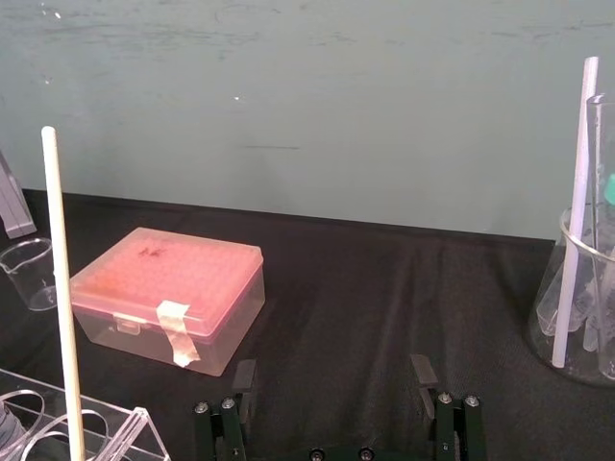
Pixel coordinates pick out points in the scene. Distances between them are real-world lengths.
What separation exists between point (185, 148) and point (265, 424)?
2.084ft

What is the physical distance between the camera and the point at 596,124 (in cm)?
20.1

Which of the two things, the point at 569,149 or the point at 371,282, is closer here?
the point at 371,282

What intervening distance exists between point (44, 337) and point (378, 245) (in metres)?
0.295

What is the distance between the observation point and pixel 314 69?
606 mm

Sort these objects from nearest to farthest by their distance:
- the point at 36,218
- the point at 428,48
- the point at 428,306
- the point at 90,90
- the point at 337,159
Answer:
1. the point at 428,306
2. the point at 36,218
3. the point at 428,48
4. the point at 337,159
5. the point at 90,90

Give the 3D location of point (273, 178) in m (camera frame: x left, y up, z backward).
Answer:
(0.073, 0.114, -0.736)

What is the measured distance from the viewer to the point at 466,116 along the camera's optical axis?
58.5 centimetres

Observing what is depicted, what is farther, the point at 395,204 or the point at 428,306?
the point at 395,204

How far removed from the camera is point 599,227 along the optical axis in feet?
0.720

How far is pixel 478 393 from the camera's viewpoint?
9.44 inches

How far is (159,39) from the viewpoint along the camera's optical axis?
643 millimetres

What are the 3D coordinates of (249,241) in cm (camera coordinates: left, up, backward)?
(6.4, -0.5, -39.3)

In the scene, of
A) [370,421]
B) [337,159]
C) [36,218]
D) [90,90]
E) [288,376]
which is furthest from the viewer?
[90,90]

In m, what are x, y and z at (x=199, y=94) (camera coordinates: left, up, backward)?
(0.201, 0.256, -0.679)

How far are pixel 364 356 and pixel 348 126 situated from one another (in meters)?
0.464

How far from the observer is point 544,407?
0.230 m

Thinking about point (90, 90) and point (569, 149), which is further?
point (90, 90)

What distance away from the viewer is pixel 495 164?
613 mm

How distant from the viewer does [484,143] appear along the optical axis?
599mm

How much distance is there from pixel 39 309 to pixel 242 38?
0.495 m

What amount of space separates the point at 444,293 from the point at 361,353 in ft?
0.317

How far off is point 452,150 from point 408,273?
0.358m
